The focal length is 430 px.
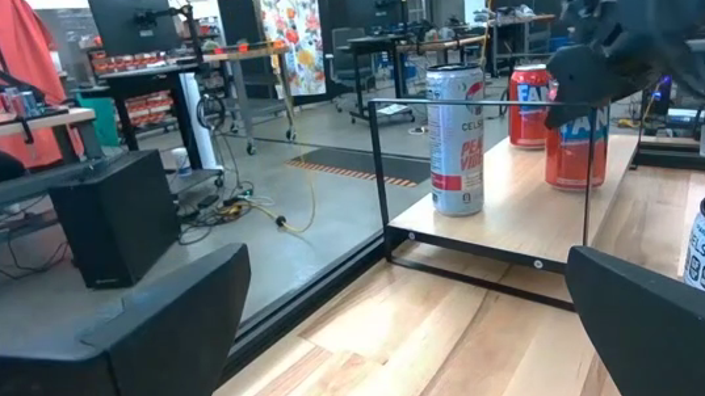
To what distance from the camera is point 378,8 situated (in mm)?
4283

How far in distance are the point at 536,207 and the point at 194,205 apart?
9.369ft

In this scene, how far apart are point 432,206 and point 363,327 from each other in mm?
170

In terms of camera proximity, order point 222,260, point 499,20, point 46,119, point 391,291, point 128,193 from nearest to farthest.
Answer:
point 222,260
point 391,291
point 46,119
point 128,193
point 499,20

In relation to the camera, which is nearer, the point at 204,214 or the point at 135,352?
the point at 135,352

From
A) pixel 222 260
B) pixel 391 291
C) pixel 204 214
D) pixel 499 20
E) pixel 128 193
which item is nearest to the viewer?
pixel 222 260

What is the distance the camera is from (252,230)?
2.539 metres

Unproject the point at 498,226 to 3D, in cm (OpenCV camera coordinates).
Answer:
(14.6, 2.8, 42.0)

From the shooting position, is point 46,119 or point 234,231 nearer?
point 46,119

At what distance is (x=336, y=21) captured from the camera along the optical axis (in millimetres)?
4607

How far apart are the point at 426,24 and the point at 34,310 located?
3.836m

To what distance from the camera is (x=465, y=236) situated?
16.06 inches

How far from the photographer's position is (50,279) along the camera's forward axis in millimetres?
2243

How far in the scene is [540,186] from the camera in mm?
499

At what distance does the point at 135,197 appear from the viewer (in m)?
2.130

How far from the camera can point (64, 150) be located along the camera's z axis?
7.061 ft

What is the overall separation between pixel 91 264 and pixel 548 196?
6.966 ft

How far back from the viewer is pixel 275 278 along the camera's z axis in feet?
6.561

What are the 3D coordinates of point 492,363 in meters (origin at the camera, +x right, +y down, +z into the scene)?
(0.105, 0.124, 0.314)

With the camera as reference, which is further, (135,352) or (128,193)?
(128,193)

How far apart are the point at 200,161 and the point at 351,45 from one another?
2.107 metres

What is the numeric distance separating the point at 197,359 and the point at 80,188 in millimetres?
2104

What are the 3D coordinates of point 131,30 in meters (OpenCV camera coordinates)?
(-1.073, -0.817, 2.088)
